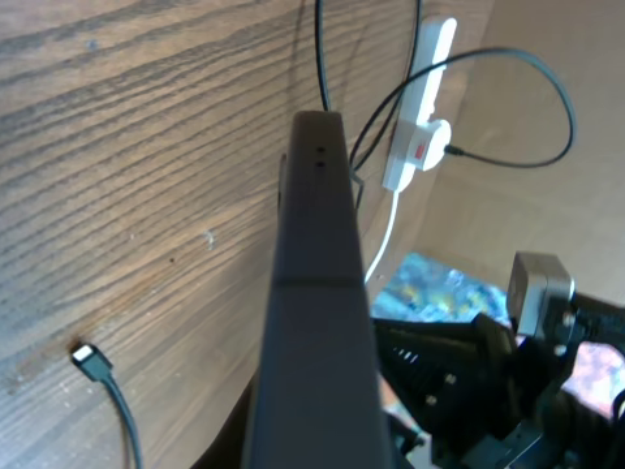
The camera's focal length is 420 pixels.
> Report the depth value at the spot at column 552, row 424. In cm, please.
Around 25.5 centimetres.
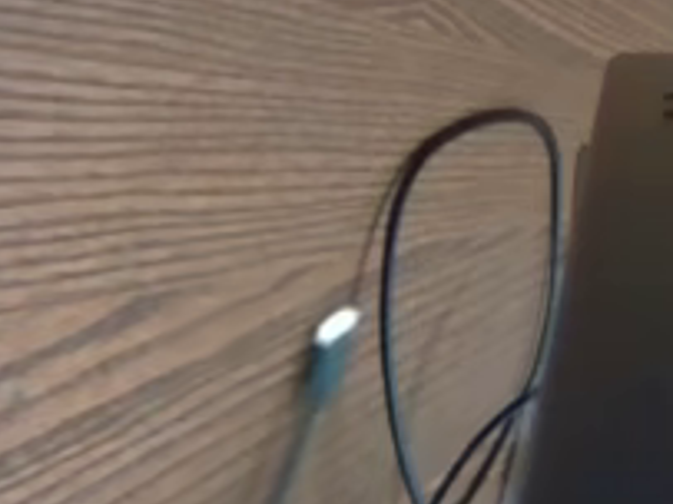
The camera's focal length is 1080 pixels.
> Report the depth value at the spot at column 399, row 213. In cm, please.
Around 38.7 centimetres.
